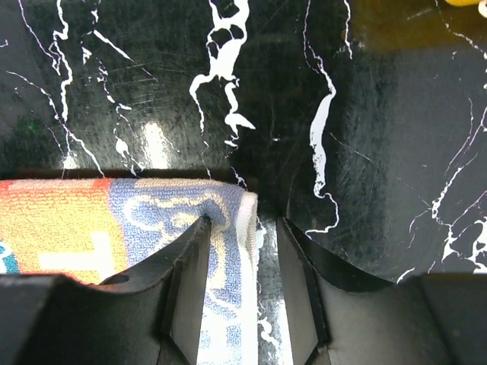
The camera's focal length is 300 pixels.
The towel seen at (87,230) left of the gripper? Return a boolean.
True
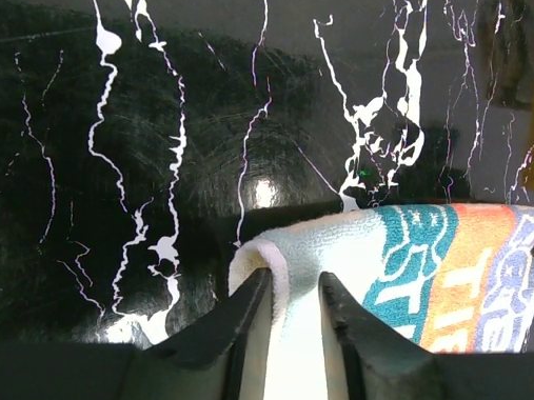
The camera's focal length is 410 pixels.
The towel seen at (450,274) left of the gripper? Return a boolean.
False
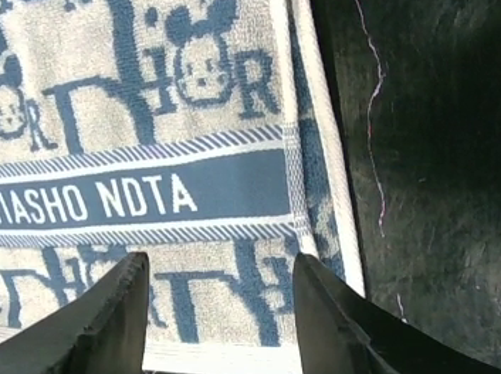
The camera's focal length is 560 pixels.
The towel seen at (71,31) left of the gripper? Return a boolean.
True
